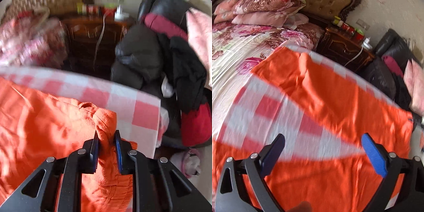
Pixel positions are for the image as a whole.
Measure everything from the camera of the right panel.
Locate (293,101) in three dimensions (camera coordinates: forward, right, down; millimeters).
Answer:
(241, -60, -10)

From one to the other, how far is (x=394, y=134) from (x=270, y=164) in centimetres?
47.2

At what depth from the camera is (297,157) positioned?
0.607 ft

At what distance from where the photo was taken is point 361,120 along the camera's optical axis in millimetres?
297

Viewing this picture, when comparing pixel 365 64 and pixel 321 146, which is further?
pixel 365 64

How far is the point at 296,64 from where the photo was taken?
11.96 inches

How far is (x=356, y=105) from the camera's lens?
12.51 inches

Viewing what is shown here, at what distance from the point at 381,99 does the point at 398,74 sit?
2.278 feet

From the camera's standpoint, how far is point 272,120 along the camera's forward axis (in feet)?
0.658

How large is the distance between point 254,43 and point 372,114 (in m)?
0.750

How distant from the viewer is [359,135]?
0.874 ft

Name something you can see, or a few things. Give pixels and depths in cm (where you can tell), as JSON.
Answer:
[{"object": "floral bed", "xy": [218, 53]}, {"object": "pink-and-white checked cloth", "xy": [272, 105], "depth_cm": 21.5}, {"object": "dark wooden nightstand", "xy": [344, 44], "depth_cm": 80.1}]

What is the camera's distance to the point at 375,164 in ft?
0.233

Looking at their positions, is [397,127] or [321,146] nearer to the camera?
[321,146]

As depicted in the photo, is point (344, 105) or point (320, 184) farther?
point (344, 105)

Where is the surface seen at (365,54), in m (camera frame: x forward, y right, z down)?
(0.837, 0.475, -0.531)

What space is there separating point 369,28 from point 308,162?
148.5cm

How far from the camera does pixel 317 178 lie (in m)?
0.170
